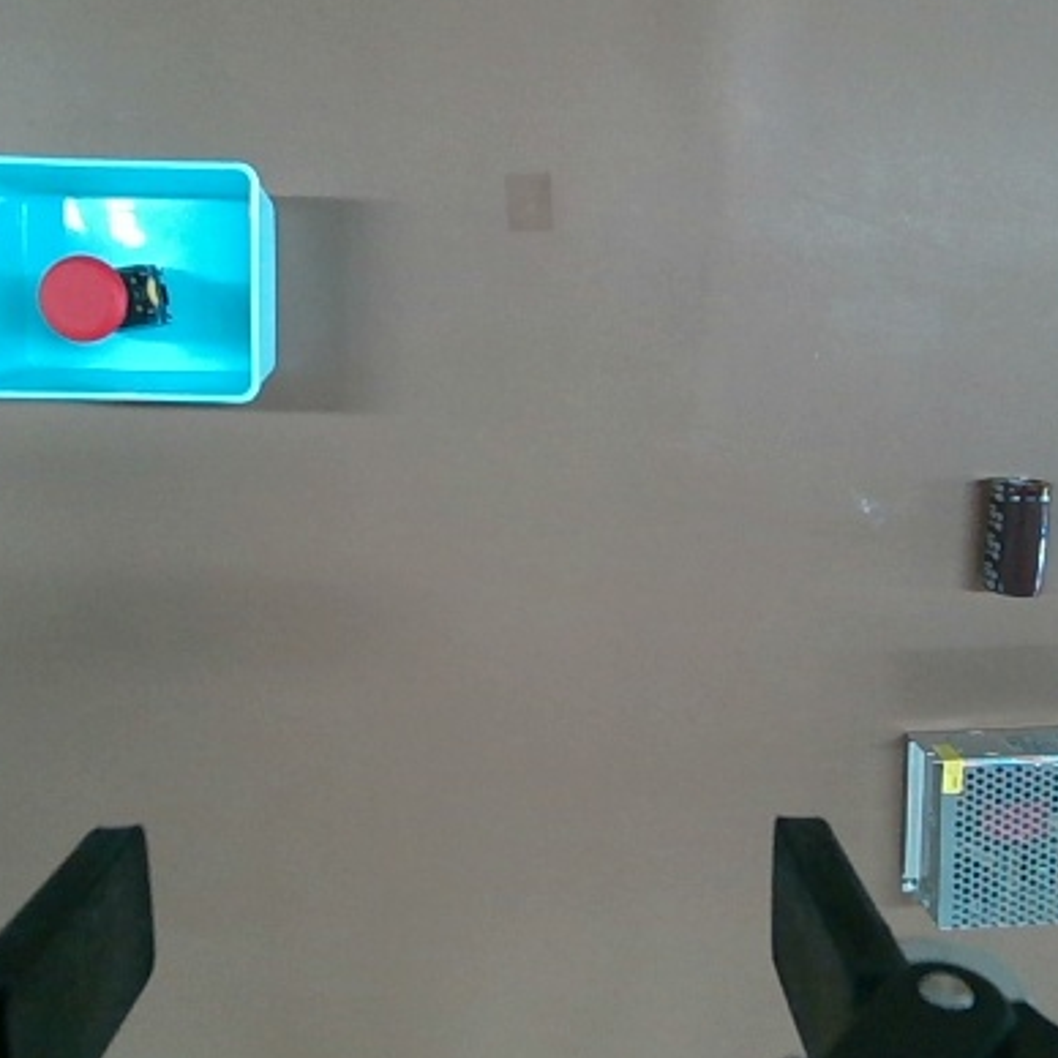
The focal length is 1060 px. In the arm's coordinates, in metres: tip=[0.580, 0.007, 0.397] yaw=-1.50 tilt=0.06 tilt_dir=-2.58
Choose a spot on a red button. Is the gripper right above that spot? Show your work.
Red button: pixel (80, 287)
Going straight down, the gripper lands at: (494, 457)
Offset right in the image ≈ -0.183 m
Offset up in the image ≈ 0.094 m
Image right, in the arm's axes = (cos(yaw), sin(yaw)) = (cos(-1.50), sin(-1.50)) = (0.071, -0.997)
Image up, in the arm's axes = (-sin(yaw), cos(yaw)) = (0.997, 0.071)
Move = offset right * image right + offset up * image up = -0.183 * (0.071, -0.997) + 0.094 * (0.997, 0.071) = (0.081, 0.189) m
New position = tip + move = (0.580, 0.007) + (0.081, 0.189) = (0.661, 0.196) m
Length of the move = sqrt(0.081^2 + 0.189^2) = 0.206 m
Lined up (within 0.02 m)? 0.206 >= 0.02, so no
